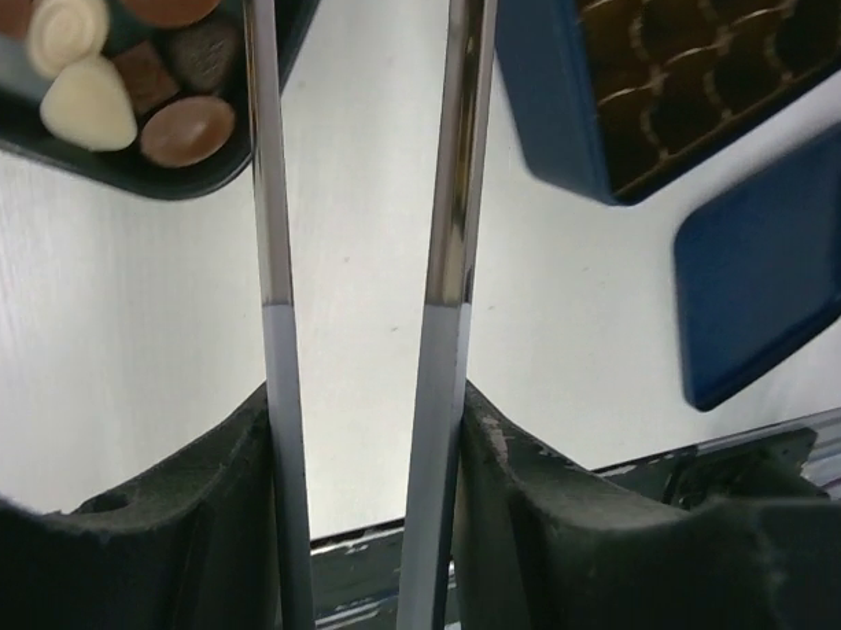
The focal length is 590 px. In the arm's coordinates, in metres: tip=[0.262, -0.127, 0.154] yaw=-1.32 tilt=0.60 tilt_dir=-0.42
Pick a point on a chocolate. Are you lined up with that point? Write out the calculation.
Chocolate: at (185, 132)
Where the gripper would land, going straight down: (244, 224)
Gap right in the image ≈ -0.023 m
Gap up in the image ≈ 0.045 m
Image right, in the arm's axes = (cos(yaw), sin(yaw)) = (cos(-1.32), sin(-1.32)) = (0.248, -0.969)
Image up, in the arm's axes = (-sin(yaw), cos(yaw)) = (0.969, 0.248)
Move = gap right × image right + gap up × image up = -0.023 × (0.248, -0.969) + 0.045 × (0.969, 0.248) = (0.038, 0.033) m
Goal = tip + move = (0.262, -0.127) + (0.038, 0.033) = (0.300, -0.094) m
Distance to move = √(0.038² + 0.033²) = 0.050 m
Lined up (within 0.02 m)? 0.050 ≥ 0.02, so no
